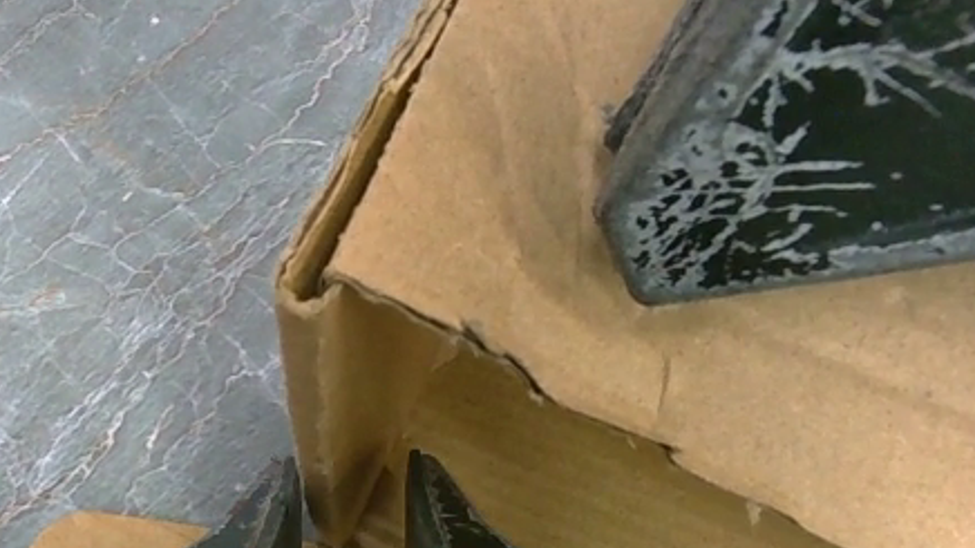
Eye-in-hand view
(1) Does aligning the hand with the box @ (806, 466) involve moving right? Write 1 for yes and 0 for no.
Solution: 1
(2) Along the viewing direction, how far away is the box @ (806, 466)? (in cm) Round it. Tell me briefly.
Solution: In this image, the depth of the box @ (806, 466) is roughly 8 centimeters.
